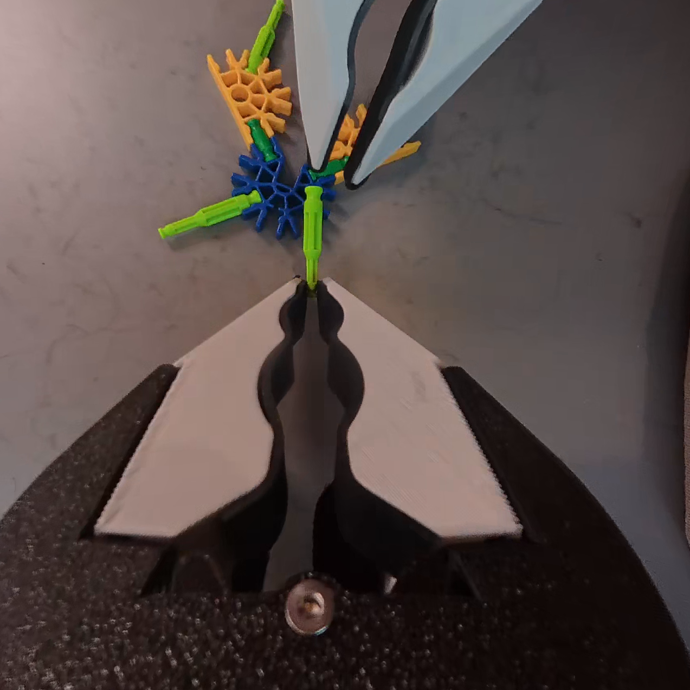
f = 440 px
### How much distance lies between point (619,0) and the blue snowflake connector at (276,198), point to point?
~195 millimeters

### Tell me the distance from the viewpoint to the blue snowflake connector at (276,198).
~155 millimeters

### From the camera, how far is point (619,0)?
~207 millimeters

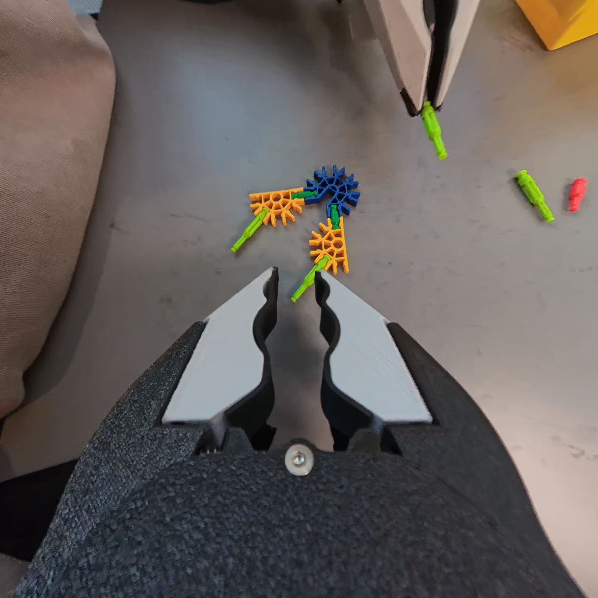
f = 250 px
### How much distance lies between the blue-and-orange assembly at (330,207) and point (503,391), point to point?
~156 millimeters

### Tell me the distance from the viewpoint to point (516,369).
~151 millimeters

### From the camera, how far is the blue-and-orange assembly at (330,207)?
~169 millimeters

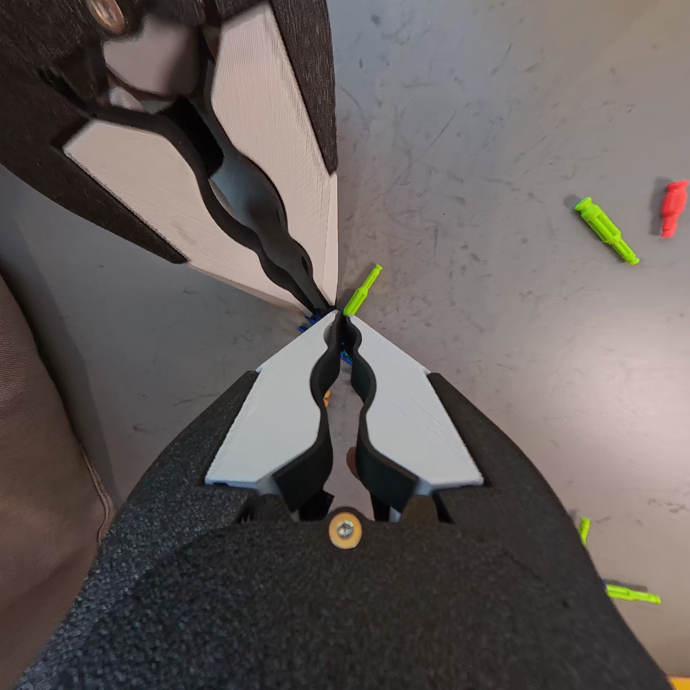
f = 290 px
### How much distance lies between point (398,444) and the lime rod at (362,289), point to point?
~95 millimeters

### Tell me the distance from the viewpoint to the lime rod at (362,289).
~150 millimeters

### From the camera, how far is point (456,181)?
~137 millimeters

